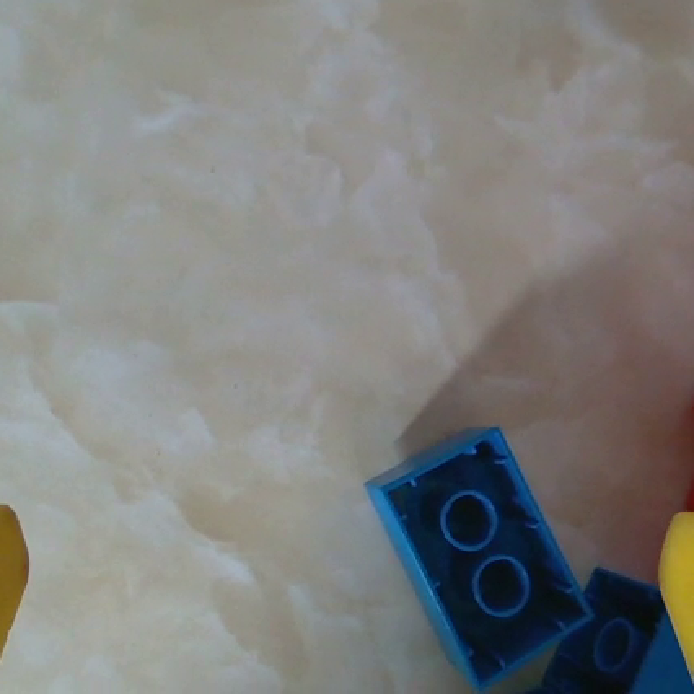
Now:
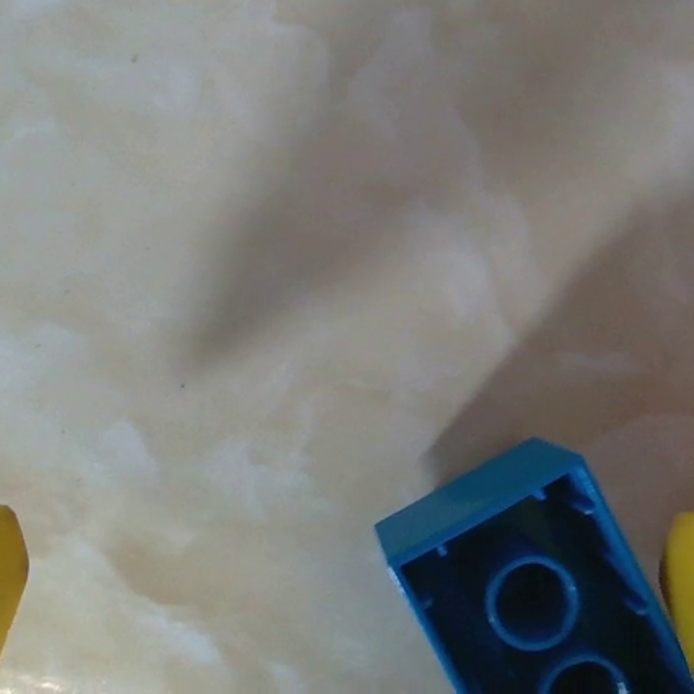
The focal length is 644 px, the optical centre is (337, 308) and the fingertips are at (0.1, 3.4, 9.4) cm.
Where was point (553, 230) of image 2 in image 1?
[481, 295]
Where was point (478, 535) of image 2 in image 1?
[435, 476]
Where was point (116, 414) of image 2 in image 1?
[188, 404]
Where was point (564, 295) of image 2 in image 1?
[488, 338]
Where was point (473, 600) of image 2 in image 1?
[431, 519]
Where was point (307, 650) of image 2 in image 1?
[313, 575]
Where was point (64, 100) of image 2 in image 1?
[164, 192]
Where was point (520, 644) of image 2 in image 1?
[461, 546]
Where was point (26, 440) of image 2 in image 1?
[124, 420]
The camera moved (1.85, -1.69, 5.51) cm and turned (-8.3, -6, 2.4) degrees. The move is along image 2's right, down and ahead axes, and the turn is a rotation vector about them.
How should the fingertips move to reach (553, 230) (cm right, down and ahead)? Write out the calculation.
Match in image 1: (481, 295)
Lens distortion: small
Without the rotation = (481, 295) rotated by (8.3, 6, -2.4) degrees = (554, 191)
Shift in y = 191 − 230 = -39 px
Pixels from centre = 191 − 308 = -117 px
Depth = (focal length × move down − pixels from centre × move ahead) ÷ shift = (644 × (-1.69) − (-117) × 5.51) ÷ (-39) = (-1088.36 − (-644.67)) ÷ (-39) = -443.69 ÷ (-39) = 11.4 cm
Right of the camera = (x − centre x) × depth ÷ focal length = (553 − 337) × 11.4 ÷ 644 = 3.8 cm
Down from the camera = (y − centre y) × depth ÷ focal length = (230 − 308) × 11.4 ÷ 644 = -1.4 cm
From the fingertips = (right, down, depth) − fingertips = (3.8, -1.4, 11.4) − (0.1, 3.4, 9.4) = (3.7, -4.8, 2.0) cm
Between the fingers? no
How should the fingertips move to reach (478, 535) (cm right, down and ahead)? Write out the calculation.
Match in image 1: (435, 476)
Lens distortion: small
Without the rotation = (435, 476) rotated by (8.3, 6, -2.4) degrees = (507, 376)
Shift in y = 376 − 535 = -159 px
Pixels from centre = 376 − 308 = 68 px
Depth = (focal length × move down − pixels from centre × move ahead) ÷ shift = (644 × (-1.69) − 68 × 5.51) ÷ (-159) = (-1088.36 − 374.68) ÷ (-159) = -1463.04 ÷ (-159) = 9.2 cm
Right of the camera = (x − centre x) × depth ÷ focal length = (478 − 337) × 9.2 ÷ 644 = 2.0 cm
Down from the camera = (y − centre y) × depth ÷ focal length = (535 − 308) × 9.2 ÷ 644 = 3.2 cm
From the fingertips = (right, down, depth) − fingertips = (2.0, 3.2, 9.2) − (0.1, 3.4, 9.4) = (1.9, -0.2, -0.2) cm
Between the fingers? yes
